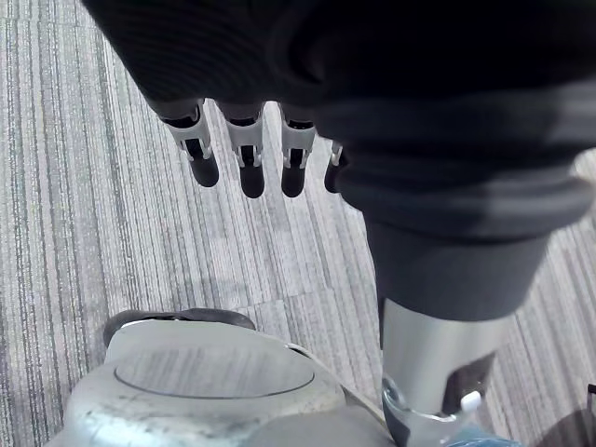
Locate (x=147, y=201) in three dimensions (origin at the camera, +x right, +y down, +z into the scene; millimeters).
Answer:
(-215, -42, 386)

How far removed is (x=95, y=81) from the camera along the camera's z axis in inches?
15.47

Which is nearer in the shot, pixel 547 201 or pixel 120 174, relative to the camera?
pixel 547 201

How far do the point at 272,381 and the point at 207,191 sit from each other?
35.9cm

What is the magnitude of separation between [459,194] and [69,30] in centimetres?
57.2

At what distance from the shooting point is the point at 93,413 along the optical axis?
108 millimetres

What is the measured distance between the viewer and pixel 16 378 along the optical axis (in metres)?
0.301

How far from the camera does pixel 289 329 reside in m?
0.421

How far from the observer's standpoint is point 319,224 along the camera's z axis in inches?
18.74

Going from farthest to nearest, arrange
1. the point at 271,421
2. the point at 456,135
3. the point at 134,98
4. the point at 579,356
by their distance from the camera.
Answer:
the point at 579,356
the point at 134,98
the point at 271,421
the point at 456,135

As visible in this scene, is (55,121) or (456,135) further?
(55,121)

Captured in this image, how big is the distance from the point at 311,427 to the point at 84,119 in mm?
467

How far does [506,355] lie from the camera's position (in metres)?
0.578

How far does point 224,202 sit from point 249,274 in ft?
0.376

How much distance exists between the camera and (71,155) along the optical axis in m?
0.365

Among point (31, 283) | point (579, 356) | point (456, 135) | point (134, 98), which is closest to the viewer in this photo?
point (456, 135)

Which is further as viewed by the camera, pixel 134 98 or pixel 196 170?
pixel 134 98

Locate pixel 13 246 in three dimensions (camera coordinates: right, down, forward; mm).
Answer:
(-337, 16, 324)

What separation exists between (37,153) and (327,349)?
47.3cm

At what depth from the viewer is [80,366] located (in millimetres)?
326

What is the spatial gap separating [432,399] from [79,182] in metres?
0.448

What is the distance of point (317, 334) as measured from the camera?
0.435 meters

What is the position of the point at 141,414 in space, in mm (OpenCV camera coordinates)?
(-62, 69, 106)
